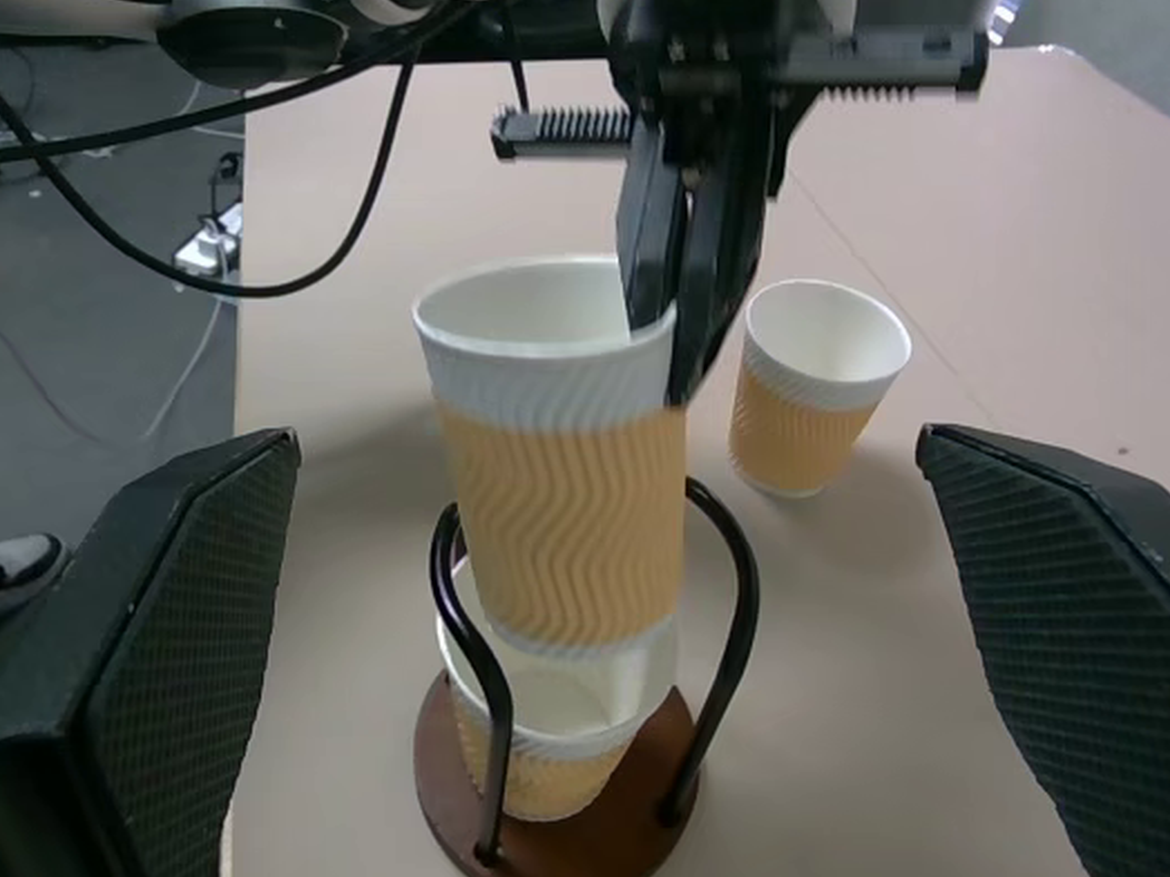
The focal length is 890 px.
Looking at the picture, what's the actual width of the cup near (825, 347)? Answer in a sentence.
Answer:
The estimated width of the cup near (825, 347) is 60mm.
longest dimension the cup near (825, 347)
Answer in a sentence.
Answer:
In real life, the cup near (825, 347) is about 100mm long.
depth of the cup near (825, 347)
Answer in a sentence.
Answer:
From the lens, the cup near (825, 347) is about 413mm away.
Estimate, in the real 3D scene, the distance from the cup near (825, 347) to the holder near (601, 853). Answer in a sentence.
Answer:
In the real scene, the cup near (825, 347) and the holder near (601, 853) are separated by 240mm, point to point.
